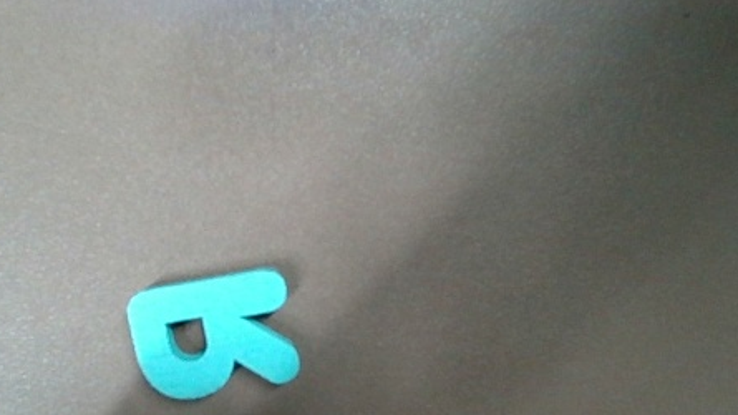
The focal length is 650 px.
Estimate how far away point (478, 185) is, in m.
0.145
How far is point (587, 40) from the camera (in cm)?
14.3
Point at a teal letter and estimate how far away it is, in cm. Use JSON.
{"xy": [226, 301], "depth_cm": 13.7}
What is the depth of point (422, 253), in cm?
14.6
